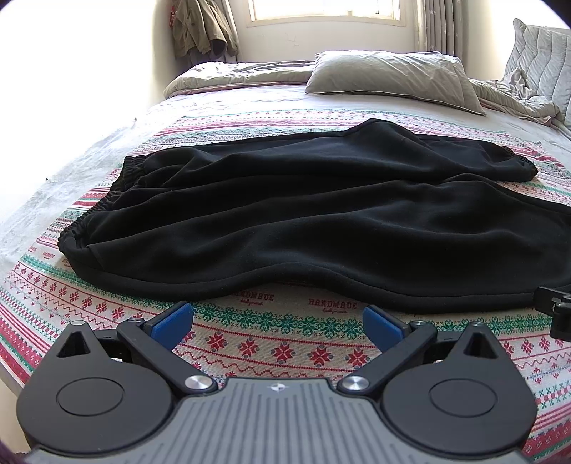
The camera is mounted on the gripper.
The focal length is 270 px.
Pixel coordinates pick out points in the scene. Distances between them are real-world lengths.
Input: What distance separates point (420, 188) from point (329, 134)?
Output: about 0.224 m
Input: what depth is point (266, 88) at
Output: about 0.916 m
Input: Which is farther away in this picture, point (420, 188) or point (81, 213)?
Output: point (81, 213)
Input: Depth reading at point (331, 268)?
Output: about 0.228 m
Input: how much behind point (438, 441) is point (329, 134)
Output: about 0.428 m
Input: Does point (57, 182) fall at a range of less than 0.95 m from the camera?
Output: yes
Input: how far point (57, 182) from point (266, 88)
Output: about 0.804 m
